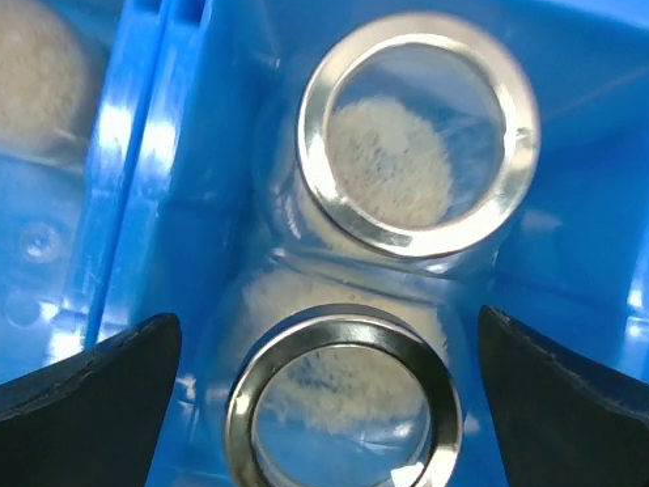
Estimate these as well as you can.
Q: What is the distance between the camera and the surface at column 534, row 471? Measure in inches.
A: 3.9 inches
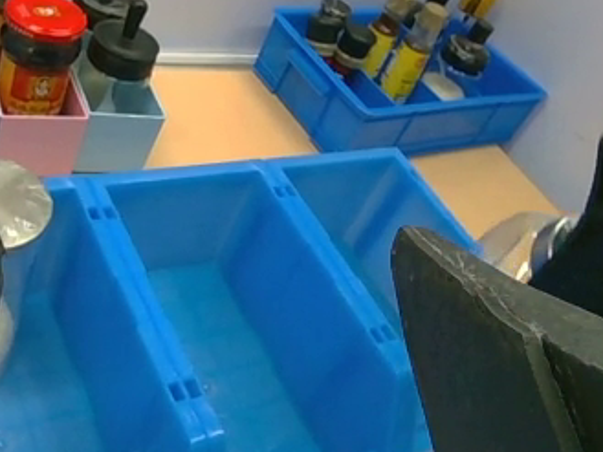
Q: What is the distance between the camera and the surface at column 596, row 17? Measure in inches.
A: 34.9 inches
